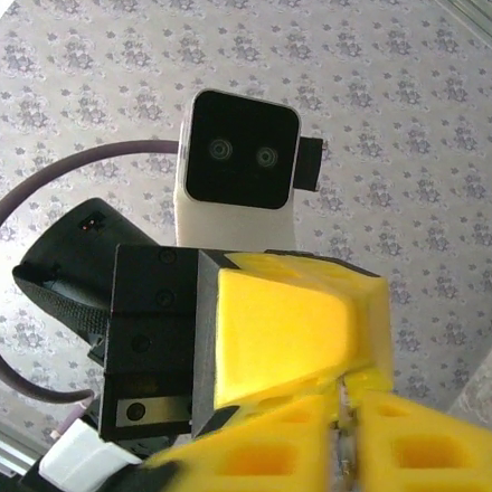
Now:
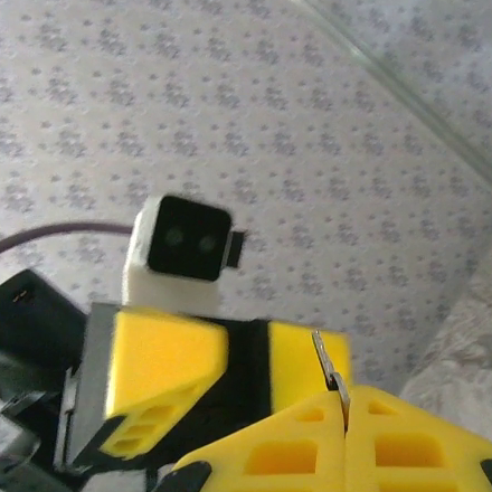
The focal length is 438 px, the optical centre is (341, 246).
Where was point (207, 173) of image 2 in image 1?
hidden
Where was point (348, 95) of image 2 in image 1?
[428, 35]
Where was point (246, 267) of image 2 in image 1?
[322, 228]
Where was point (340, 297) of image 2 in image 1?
[420, 258]
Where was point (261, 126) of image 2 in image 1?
[334, 77]
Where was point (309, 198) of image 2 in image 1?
[386, 153]
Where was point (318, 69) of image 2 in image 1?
[394, 8]
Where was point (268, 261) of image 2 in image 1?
[345, 220]
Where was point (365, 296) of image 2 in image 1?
[447, 257]
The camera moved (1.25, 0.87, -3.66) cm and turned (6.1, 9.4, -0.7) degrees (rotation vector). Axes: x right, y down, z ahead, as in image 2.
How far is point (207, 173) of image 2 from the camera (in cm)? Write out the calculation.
Same point in image 1: hidden, so can't triangulate
Depth ≈ 74.1 cm
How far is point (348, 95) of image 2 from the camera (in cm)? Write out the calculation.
Same point in image 1: (428, 35)
Lens distortion: small
Without the rotation = (428, 35) rotated by (-6.1, -9.4, 0.7) degrees = (355, 94)
Shift in x = 355 - 348 = 7 px, too small to triangulate
Depth ≈ 82.9 cm
